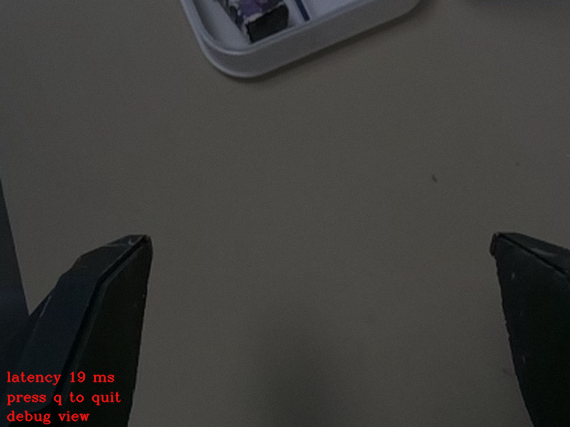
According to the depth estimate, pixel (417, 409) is 17.6 cm from the camera.
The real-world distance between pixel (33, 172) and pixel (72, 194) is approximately 1.8 cm.
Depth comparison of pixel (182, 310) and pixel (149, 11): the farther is pixel (149, 11).
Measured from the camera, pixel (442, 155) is 19.8 cm away.
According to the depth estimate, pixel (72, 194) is 20.5 cm from the camera.
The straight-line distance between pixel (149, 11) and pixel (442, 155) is 12.1 cm.
